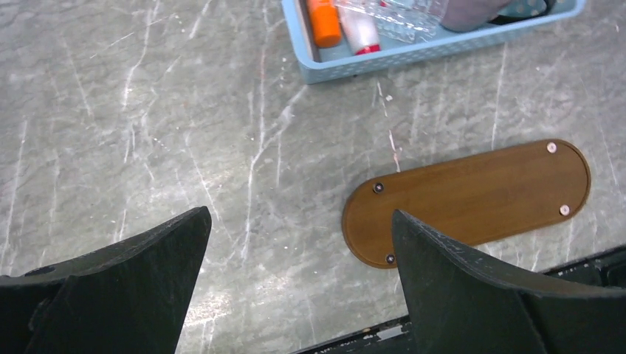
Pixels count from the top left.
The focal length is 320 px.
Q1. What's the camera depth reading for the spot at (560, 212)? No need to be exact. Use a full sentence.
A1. The camera sees the spot at (560, 212) at a depth of 15 inches.

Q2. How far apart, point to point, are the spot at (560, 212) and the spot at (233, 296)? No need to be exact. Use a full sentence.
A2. Measured point to point, the spot at (560, 212) and the spot at (233, 296) are 15 inches apart.

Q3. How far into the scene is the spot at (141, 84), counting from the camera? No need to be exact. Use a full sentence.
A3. Along the camera's viewing axis, the spot at (141, 84) is 13 inches out.

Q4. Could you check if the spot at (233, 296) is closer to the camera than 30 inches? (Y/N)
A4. Y

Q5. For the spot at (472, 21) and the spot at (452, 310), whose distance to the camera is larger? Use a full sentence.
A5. Between the spot at (472, 21) and the spot at (452, 310), the one lying at greater depth is the spot at (472, 21).

